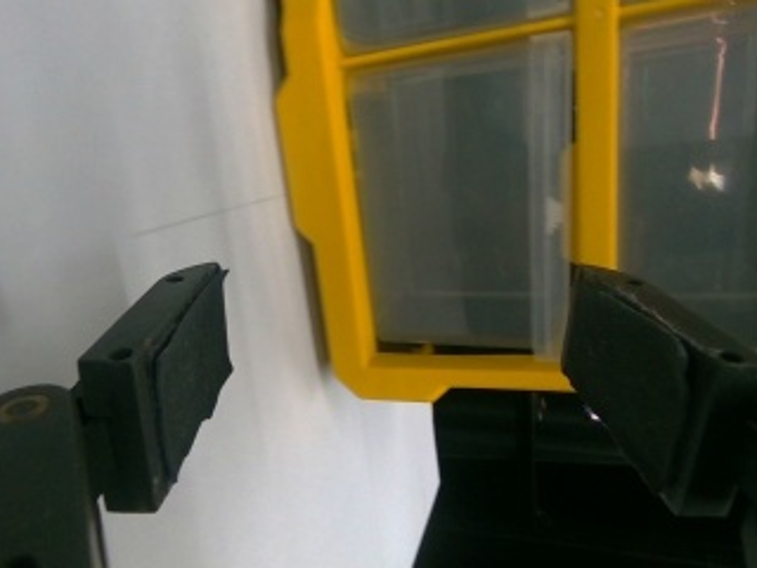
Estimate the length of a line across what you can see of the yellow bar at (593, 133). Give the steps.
Actual span ≈ 1.2 cm
Edges: (579, 133), (616, 133)
Span in the image = 616 − 579 = 37 px
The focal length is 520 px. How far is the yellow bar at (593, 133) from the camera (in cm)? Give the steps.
Depth = focal length × actual span / span in the image = 520 × 1.2 / 37 = 16.9 cm
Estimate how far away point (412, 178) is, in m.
0.200
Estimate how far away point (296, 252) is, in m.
0.213
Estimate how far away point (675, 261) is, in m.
0.176
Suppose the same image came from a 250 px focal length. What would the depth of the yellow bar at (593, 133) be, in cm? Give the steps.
Depth = focal length × actual span / span in the image = 250 × 1.2 / 37 = 8.1 cm
